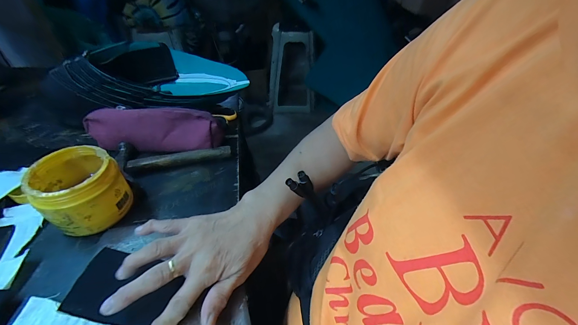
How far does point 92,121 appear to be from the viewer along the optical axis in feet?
1.41

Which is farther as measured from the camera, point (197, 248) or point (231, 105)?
point (231, 105)

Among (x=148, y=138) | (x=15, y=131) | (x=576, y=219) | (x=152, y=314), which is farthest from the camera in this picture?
(x=15, y=131)

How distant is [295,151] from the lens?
1.197 ft

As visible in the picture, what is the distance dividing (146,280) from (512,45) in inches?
13.45

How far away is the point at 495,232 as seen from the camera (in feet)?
0.48

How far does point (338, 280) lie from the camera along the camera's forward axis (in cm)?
24.5

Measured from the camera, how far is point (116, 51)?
49.8 cm

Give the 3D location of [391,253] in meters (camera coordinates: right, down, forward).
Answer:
(0.078, 0.070, 0.194)

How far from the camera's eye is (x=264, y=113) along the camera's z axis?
1.80 m

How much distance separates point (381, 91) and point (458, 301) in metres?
0.22

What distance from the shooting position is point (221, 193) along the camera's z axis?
1.330 ft

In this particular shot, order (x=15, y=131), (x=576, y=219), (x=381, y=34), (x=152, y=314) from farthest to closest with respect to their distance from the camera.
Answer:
1. (x=381, y=34)
2. (x=15, y=131)
3. (x=152, y=314)
4. (x=576, y=219)

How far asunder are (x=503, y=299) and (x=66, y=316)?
14.07 inches

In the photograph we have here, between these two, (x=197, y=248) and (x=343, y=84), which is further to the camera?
(x=343, y=84)

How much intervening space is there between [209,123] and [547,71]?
41.3 cm

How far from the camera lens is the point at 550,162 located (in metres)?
0.13

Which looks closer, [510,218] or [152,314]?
[510,218]

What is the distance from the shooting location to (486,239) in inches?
5.95

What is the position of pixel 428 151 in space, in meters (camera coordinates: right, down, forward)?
(0.104, -0.008, 0.191)

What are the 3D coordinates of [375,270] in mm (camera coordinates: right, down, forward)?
(69, 86, 203)

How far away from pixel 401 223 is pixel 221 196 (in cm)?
28.2

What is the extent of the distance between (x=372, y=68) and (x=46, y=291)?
6.397 feet
